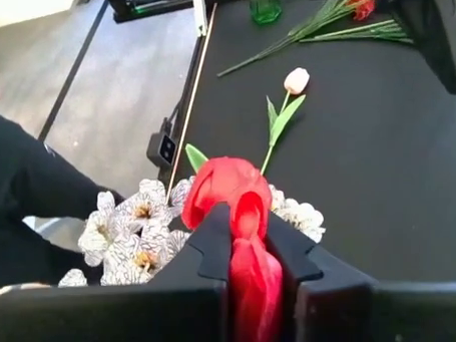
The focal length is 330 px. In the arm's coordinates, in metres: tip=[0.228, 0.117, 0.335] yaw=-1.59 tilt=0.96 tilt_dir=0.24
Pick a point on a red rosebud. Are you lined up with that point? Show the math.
Red rosebud: pixel (229, 194)
Going straight down, the gripper lands at: (324, 321)
Error right in the image ≈ -0.004 m
Error up in the image ≈ 0.004 m
Image right, in the arm's axes = (cos(yaw), sin(yaw)) = (cos(-1.59), sin(-1.59)) = (-0.019, -1.000)
Image up, in the arm's axes = (-sin(yaw), cos(yaw)) = (1.000, -0.019)
Move = error right · image right + error up · image up = -0.004 · (-0.019, -1.000) + 0.004 · (1.000, -0.019) = (0.004, 0.004) m
New position = tip + move = (0.228, 0.117) + (0.004, 0.004) = (0.232, 0.121) m
Distance to move = √(0.004² + 0.004²) = 0.006 m
Lined up (within 0.02 m)? 0.006 < 0.02, so yes
